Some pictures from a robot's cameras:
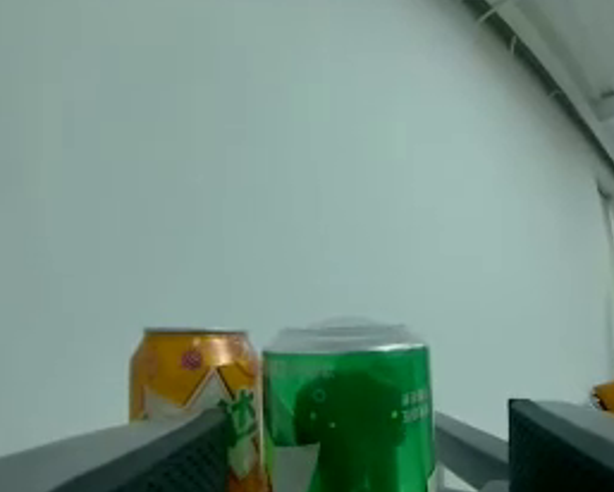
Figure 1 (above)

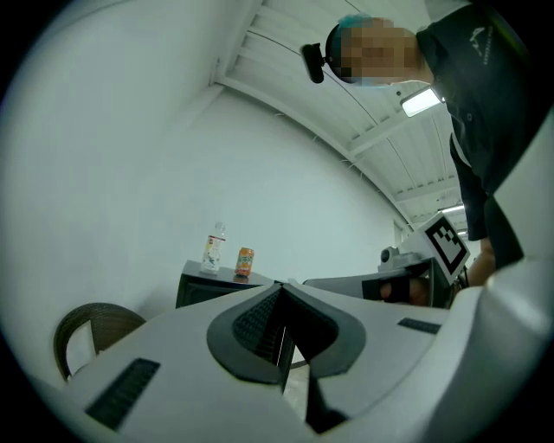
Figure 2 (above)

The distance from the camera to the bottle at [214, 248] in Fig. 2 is four hundred eleven millimetres.
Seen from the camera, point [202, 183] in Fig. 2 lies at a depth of eight hundred seventy-eight millimetres.
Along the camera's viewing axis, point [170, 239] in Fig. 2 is seven hundred fifteen millimetres out.
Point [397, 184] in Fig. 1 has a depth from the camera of nine hundred sixty millimetres.
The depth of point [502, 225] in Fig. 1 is one thousand two hundred ninety-three millimetres.
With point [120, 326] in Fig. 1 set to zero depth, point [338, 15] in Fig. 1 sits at four hundred twenty-four millimetres.
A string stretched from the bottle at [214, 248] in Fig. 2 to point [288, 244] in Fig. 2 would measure seven hundred ninety-nine millimetres.
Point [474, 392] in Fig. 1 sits nine hundred eighty-four millimetres from the camera.
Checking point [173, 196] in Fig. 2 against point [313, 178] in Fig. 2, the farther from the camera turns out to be point [313, 178] in Fig. 2.
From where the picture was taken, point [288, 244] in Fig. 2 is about one thousand one hundred forty-two millimetres away.
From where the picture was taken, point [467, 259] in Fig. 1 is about one thousand ninety-one millimetres away.
